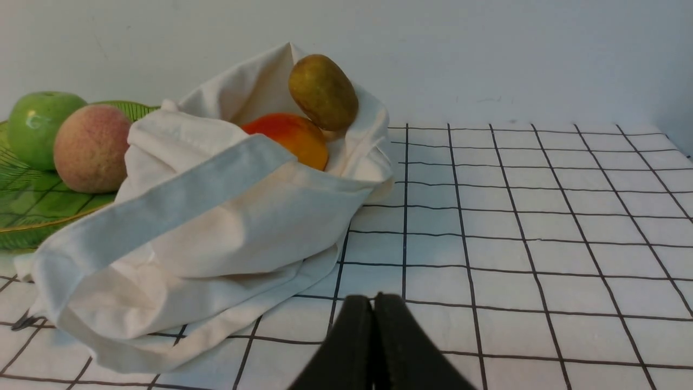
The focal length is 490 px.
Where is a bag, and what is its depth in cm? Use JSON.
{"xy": [215, 239], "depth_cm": 29.1}
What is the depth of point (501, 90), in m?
0.562
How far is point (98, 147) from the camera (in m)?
0.414
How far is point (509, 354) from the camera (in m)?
0.306
